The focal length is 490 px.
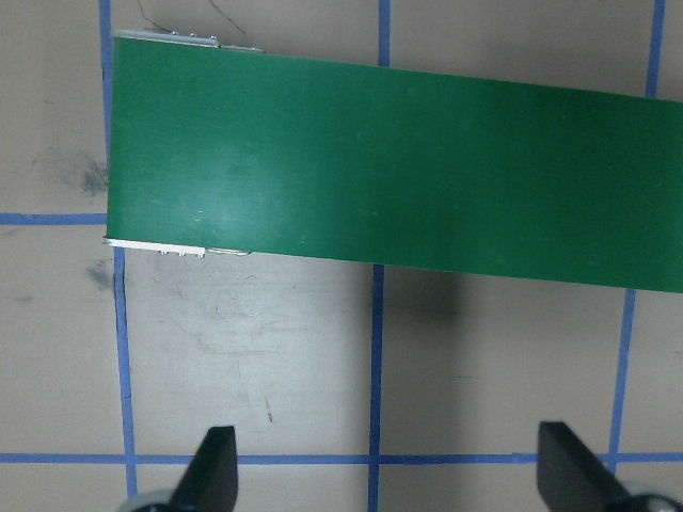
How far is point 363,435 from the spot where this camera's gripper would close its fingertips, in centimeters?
34.8

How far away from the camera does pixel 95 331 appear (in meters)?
0.466

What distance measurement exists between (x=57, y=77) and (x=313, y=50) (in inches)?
8.93

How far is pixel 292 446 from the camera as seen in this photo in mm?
487

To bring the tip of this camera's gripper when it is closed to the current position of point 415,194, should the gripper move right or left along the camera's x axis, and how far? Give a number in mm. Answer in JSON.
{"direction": "right", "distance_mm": 43}

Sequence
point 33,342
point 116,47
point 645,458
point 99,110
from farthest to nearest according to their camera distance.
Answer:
point 645,458 → point 33,342 → point 99,110 → point 116,47

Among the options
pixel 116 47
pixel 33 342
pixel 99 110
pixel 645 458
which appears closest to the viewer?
pixel 116 47

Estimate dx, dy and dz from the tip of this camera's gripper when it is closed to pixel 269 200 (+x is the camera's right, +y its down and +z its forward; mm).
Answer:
(-71, -101, 222)

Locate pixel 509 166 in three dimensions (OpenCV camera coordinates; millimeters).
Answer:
(128, -69, 388)

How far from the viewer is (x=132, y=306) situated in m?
0.464

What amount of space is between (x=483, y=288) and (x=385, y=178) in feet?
0.524

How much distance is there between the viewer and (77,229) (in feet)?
1.484

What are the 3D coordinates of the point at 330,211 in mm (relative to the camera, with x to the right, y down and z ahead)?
(-12, -34, 385)

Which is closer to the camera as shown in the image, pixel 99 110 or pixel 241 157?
pixel 241 157

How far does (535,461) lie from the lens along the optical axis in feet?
1.627

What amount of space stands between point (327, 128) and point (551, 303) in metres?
0.272

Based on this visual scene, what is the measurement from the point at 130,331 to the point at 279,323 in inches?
5.52

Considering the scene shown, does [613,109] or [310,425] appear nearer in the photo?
[613,109]

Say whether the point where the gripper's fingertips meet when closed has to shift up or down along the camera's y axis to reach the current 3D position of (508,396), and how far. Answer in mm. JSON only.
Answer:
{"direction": "down", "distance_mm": 80}

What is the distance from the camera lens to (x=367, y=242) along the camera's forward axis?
0.388 m

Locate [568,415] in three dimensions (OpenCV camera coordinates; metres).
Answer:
(0.221, 0.159, 0.490)

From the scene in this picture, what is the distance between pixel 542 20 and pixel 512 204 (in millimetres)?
178

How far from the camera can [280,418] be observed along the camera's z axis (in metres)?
0.483

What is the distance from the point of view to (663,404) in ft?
1.610

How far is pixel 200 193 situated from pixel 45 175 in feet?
0.569

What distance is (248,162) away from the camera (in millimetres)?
379
